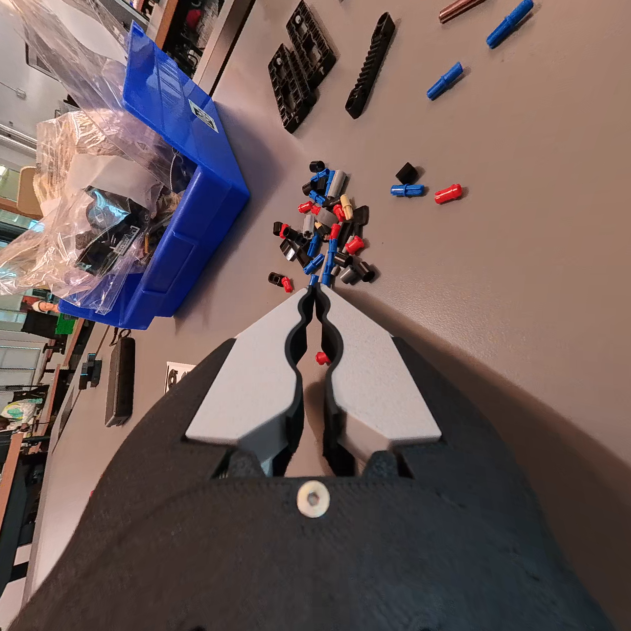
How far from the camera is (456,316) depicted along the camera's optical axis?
106 millimetres

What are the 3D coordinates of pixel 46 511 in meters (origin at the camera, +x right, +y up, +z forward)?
(-0.811, -0.592, 0.799)

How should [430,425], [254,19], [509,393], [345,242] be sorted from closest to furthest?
[430,425] → [509,393] → [345,242] → [254,19]

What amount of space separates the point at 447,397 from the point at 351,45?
0.779 ft

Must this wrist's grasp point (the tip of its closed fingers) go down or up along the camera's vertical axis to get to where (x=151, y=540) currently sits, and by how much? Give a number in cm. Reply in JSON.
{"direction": "down", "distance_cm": 5.3}

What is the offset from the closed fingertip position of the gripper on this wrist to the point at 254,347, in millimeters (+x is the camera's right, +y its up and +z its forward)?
(-21, -27, -61)

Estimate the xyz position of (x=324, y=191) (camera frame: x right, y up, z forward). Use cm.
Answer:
(0.6, 8.1, 17.3)

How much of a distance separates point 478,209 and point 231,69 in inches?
16.38

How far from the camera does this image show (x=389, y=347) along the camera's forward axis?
0.298 feet

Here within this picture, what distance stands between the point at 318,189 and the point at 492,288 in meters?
0.120

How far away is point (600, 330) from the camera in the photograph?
7.8cm

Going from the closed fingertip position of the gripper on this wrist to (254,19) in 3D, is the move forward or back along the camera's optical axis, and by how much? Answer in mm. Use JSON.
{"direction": "forward", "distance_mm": 176}

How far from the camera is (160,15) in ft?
4.216

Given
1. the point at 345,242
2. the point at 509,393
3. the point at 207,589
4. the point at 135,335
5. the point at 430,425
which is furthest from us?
the point at 135,335

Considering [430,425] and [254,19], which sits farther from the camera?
[254,19]

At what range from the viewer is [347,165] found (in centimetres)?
16.5

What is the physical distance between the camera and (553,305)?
0.086 m

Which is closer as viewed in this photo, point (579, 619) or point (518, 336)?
point (579, 619)

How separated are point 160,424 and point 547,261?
12.8 centimetres

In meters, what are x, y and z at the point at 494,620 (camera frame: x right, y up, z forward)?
(0.025, -0.042, 0.037)

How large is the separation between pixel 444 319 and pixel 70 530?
79.9 centimetres

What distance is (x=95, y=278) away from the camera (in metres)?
0.231

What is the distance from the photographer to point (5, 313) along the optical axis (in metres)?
4.846

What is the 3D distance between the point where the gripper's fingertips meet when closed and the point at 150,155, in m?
0.186

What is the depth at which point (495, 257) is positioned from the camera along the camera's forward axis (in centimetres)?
10.0

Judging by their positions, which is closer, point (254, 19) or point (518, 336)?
point (518, 336)

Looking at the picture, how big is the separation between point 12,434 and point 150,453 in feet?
5.680
